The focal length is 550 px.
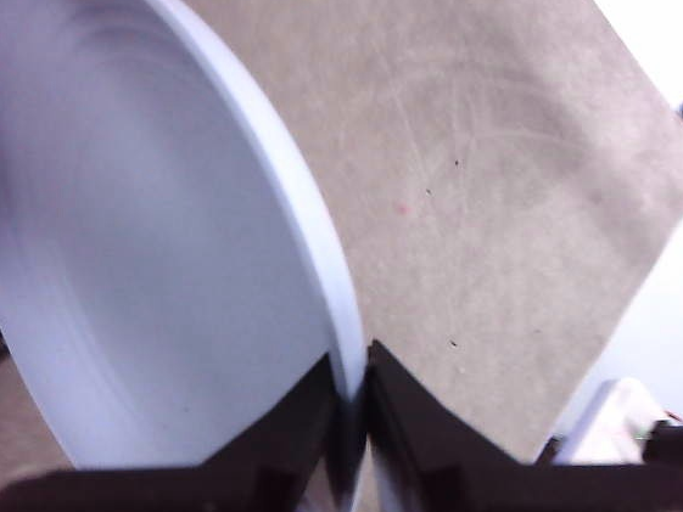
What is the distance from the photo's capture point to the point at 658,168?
69.9cm

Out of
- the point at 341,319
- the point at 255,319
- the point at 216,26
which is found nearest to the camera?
the point at 341,319

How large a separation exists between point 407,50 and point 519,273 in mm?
259

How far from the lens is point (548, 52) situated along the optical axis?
0.671m

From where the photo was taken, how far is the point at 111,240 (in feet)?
0.594

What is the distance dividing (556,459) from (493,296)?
16.3 centimetres

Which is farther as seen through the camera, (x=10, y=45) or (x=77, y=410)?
(x=77, y=410)

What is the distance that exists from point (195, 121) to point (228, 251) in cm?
3.5

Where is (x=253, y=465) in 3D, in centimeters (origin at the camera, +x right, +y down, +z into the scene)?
(-1.2, 2.9, 7.7)

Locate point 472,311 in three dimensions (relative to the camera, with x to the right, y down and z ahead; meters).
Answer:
(0.125, 0.054, 0.525)

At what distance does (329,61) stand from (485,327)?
0.972 feet

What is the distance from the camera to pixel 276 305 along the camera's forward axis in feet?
0.469

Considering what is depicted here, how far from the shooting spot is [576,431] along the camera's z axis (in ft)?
1.768

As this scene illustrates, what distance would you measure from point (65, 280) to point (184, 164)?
83 millimetres

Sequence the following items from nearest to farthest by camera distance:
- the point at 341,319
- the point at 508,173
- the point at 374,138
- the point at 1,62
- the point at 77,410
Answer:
the point at 341,319 → the point at 1,62 → the point at 77,410 → the point at 374,138 → the point at 508,173

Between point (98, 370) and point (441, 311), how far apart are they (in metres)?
0.357

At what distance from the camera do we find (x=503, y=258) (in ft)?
1.830

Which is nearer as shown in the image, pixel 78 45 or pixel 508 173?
pixel 78 45

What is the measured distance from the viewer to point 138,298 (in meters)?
0.183

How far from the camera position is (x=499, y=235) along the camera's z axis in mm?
563

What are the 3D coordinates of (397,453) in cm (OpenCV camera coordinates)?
(0.9, 3.1, 8.6)

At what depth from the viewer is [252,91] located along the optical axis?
0.354 feet

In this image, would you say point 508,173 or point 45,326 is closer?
point 45,326
